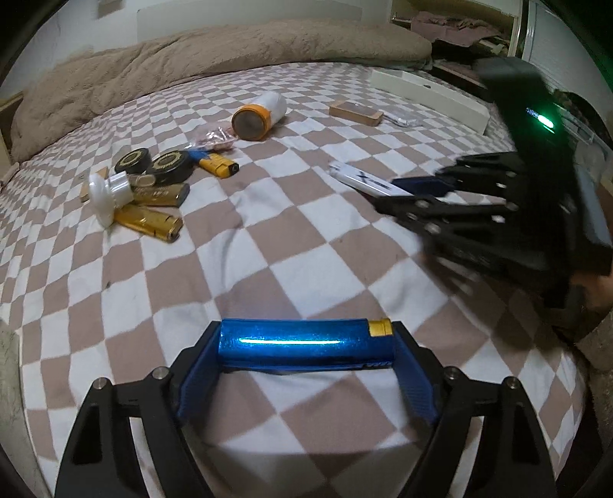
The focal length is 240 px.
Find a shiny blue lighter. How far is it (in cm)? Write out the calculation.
Location: (254, 344)
Edge pixels: (305, 320), (305, 371)
Span in pixels = 371 - 320 = 51 px
Actual span ≈ 2.3 cm
Depth = focal length · actual span / span in pixels = 240 · 2.3 / 51 = 10.8 cm
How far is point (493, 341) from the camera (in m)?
0.104
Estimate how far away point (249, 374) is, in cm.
9.8
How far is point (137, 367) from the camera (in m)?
0.093
